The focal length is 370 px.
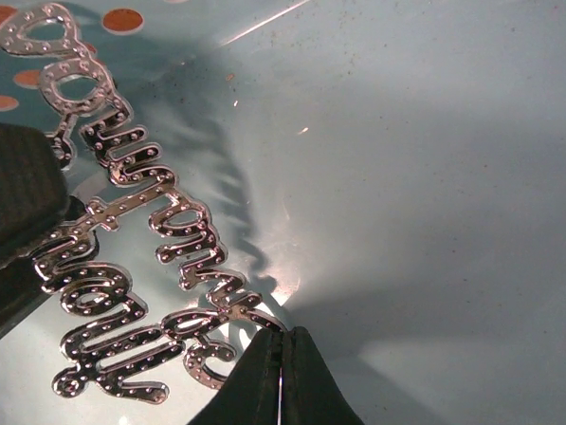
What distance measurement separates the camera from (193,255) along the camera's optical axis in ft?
0.325

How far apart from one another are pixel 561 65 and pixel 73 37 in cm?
10.8

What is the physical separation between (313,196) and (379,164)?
18 mm

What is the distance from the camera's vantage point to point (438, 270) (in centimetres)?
8.4

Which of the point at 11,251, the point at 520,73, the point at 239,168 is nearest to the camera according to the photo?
the point at 11,251

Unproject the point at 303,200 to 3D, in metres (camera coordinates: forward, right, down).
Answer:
(0.094, 0.005, -0.003)

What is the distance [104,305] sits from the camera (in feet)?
0.305

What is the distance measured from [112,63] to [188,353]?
0.271ft

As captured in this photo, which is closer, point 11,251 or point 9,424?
point 11,251

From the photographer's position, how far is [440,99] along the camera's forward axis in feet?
0.267

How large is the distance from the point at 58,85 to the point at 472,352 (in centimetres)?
11.9

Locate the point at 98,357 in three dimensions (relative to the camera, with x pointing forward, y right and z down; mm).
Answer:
(94, -47, 37)

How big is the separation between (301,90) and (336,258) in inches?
1.66

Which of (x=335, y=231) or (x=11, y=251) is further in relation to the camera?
(x=335, y=231)

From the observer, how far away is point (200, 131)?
100 mm

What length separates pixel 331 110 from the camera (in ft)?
0.295

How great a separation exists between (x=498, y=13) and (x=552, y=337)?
6.9cm

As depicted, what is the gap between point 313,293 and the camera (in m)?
0.095

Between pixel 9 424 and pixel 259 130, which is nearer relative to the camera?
pixel 259 130

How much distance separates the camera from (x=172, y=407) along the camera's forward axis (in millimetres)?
116

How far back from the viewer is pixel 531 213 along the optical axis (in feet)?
0.253

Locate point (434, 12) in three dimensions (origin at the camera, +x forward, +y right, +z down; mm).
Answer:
(81, 33, -43)

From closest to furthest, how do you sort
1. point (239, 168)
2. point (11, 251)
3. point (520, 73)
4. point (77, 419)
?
point (11, 251)
point (520, 73)
point (239, 168)
point (77, 419)
